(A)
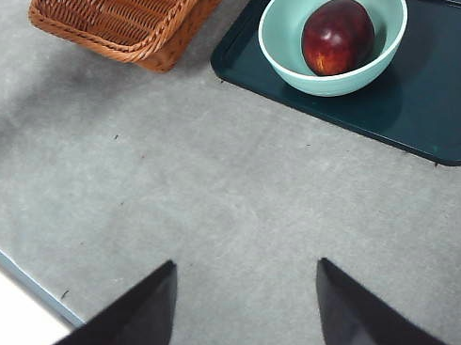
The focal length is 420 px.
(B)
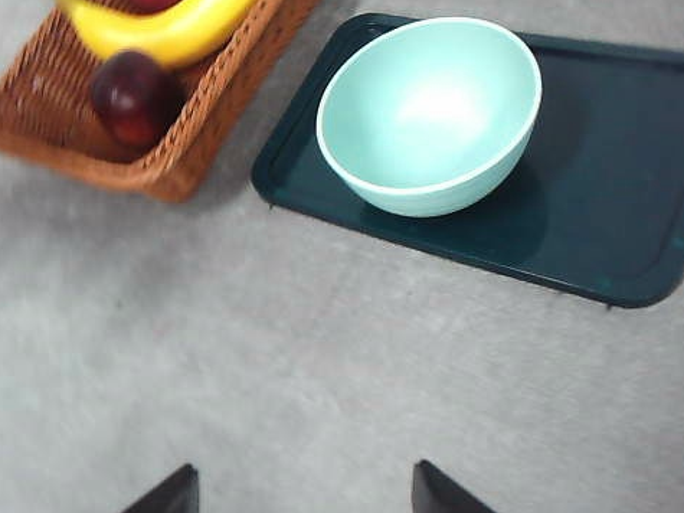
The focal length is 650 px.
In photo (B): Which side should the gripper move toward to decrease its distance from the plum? left
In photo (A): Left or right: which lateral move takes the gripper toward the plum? right
